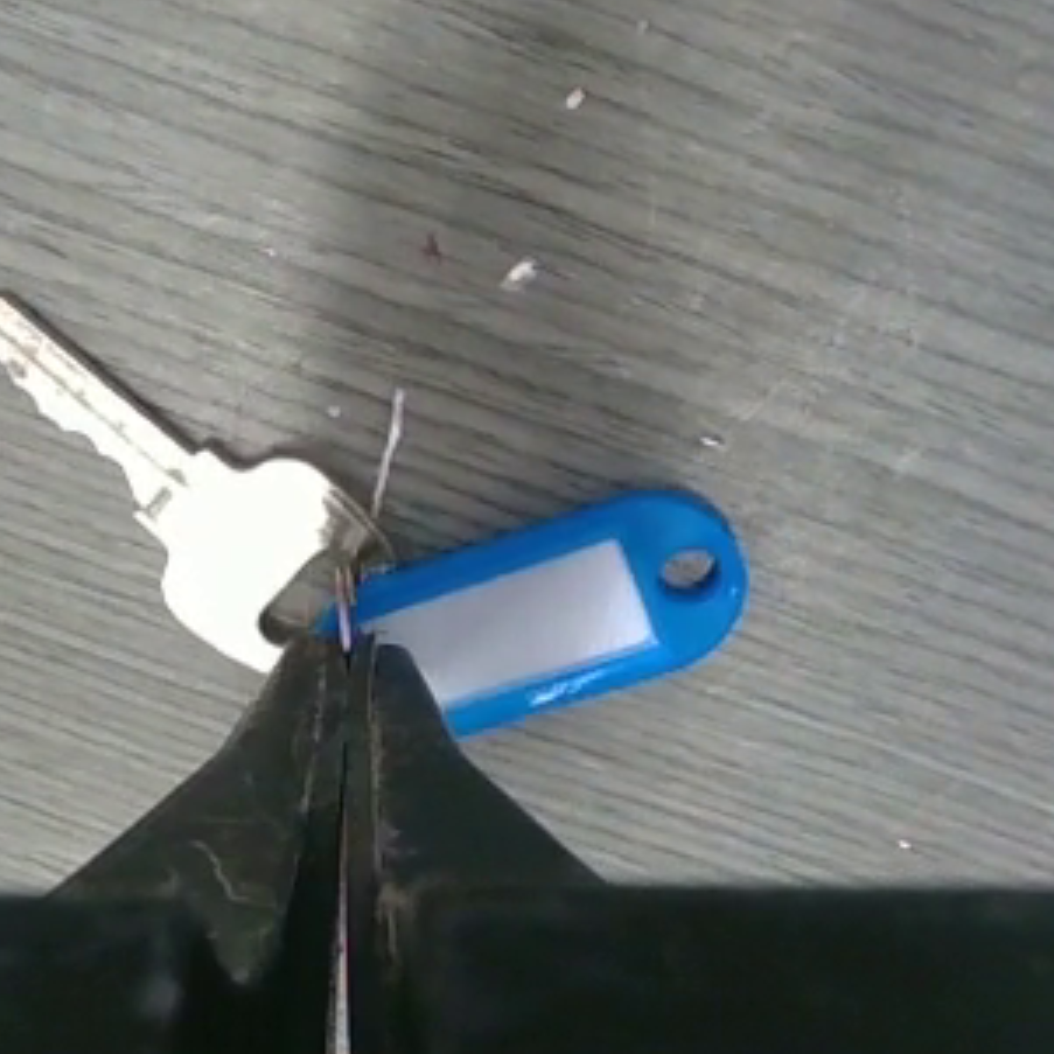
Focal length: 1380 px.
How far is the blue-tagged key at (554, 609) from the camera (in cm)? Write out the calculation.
Actual size ~ 1.9 cm
Edges: (529, 529), (583, 699)
Size in pixels = sqrt((583 - 529)**2 + (699 - 529)**2) = 178 px
Distance = focal length * actual size / size in pixels = 1380 * 1.9 / 178 = 14.7 cm
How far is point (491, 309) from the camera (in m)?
0.138
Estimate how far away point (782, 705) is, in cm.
15.3
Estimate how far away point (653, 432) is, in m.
0.142
